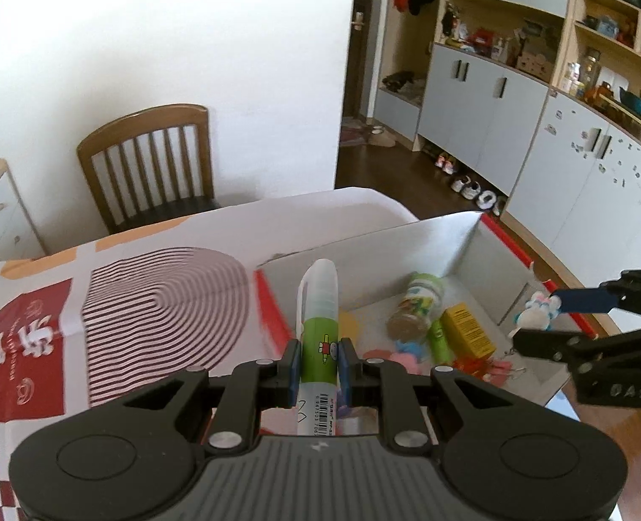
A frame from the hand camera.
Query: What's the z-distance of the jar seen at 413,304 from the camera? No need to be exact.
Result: 327 millimetres.
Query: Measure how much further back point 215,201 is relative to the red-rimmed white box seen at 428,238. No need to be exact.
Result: 771 millimetres.
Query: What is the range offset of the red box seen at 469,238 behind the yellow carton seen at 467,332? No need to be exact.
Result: 64 millimetres.
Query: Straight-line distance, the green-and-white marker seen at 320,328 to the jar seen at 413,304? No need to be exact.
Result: 200 millimetres.
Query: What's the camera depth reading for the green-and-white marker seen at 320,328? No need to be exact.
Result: 155 millimetres.
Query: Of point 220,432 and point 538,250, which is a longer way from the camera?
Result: Point 538,250.
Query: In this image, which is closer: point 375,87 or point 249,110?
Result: Point 249,110.
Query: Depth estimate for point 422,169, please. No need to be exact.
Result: 2348 millimetres.
